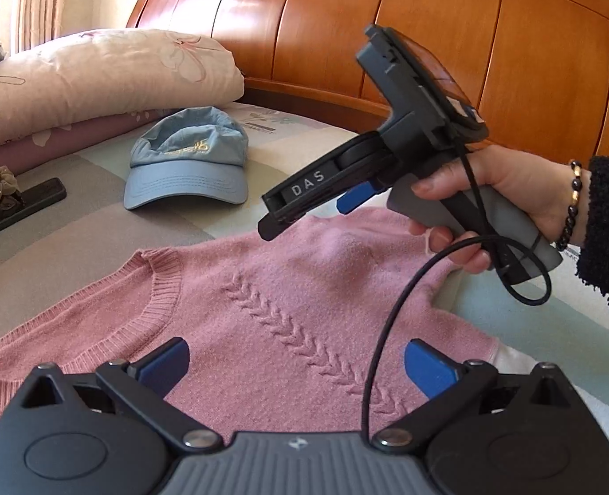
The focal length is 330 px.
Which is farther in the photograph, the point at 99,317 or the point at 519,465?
the point at 99,317

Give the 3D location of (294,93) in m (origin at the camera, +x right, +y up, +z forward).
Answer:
(-0.024, 0.378, 0.752)

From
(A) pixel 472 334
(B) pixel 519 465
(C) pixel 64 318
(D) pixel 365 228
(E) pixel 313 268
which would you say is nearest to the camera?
(B) pixel 519 465

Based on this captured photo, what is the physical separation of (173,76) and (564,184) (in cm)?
66.3

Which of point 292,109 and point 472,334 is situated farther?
point 292,109

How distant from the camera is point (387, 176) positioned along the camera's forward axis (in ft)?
0.672

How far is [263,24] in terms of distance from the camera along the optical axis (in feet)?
2.444

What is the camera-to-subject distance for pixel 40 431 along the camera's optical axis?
4.6cm

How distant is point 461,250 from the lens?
0.634ft

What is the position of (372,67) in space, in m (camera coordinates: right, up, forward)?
(0.040, 0.106, 0.171)

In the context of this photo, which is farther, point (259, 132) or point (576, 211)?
point (259, 132)

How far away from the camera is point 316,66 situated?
2.344 ft

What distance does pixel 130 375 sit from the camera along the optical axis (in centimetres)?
8.3

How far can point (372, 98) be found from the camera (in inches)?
26.51

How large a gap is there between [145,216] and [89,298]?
13.6cm

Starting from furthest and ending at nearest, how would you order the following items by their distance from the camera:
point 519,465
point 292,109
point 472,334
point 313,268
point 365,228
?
point 292,109 > point 365,228 > point 313,268 > point 472,334 > point 519,465

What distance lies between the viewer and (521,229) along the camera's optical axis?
0.170 meters

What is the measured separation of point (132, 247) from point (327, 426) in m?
0.234

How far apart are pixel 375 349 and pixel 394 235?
15.4 cm

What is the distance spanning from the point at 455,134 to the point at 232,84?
0.668 m

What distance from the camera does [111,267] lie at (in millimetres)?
256

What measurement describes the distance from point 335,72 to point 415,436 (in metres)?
0.781

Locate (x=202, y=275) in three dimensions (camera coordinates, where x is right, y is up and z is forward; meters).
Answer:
(-0.082, -0.023, 0.258)
